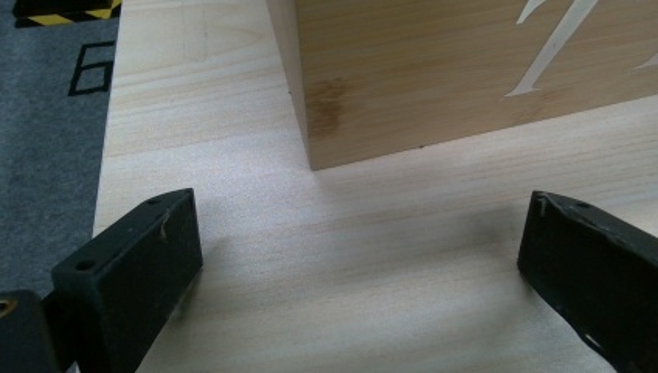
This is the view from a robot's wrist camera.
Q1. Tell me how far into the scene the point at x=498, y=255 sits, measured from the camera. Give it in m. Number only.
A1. 0.096

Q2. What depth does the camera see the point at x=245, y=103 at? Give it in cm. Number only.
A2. 12.2

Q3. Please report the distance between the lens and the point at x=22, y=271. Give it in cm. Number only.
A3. 70.2

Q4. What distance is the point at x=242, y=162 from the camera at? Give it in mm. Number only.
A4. 111

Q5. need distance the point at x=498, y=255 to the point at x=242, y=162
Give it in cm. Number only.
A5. 8.3

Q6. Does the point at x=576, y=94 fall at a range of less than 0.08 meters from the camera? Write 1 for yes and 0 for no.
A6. 0

